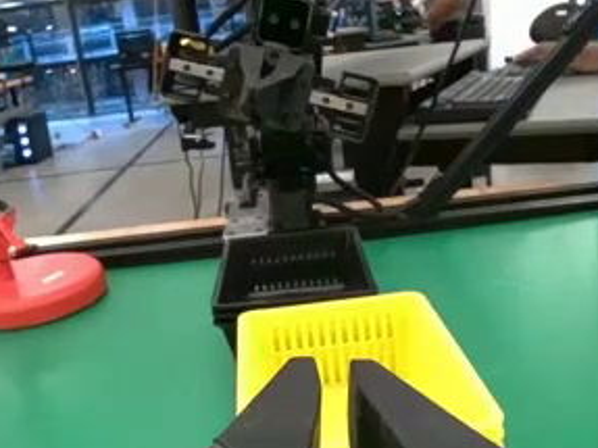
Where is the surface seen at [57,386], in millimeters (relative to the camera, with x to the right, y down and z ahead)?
(-191, 128, 515)

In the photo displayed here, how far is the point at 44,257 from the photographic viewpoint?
29.12 inches

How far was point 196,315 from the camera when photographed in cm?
61.8

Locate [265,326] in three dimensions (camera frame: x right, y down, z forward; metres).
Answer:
(-0.021, 0.064, 0.418)

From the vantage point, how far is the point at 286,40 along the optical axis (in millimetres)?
588

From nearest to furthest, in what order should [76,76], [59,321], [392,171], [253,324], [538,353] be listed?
[253,324] → [538,353] → [59,321] → [392,171] → [76,76]

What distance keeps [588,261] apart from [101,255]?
0.52 metres

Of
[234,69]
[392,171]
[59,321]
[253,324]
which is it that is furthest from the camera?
[392,171]

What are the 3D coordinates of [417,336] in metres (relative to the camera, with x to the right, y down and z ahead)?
(0.070, 0.068, 0.403)

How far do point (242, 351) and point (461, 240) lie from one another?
0.41 meters

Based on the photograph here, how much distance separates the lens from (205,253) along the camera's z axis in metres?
0.78

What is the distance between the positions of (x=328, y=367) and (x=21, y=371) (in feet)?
0.92

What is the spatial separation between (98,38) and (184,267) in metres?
4.83

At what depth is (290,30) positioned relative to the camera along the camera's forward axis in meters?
0.59

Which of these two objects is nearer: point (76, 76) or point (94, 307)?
point (94, 307)

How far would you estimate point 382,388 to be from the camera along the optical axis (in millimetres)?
90

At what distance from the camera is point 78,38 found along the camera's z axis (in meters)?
5.13

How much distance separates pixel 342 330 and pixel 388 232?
36.6cm

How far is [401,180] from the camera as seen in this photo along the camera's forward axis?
3.491ft

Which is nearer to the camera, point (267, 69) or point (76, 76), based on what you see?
point (267, 69)

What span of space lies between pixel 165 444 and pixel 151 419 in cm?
3.4

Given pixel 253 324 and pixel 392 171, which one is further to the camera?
pixel 392 171

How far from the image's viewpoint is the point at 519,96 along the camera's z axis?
2.487ft
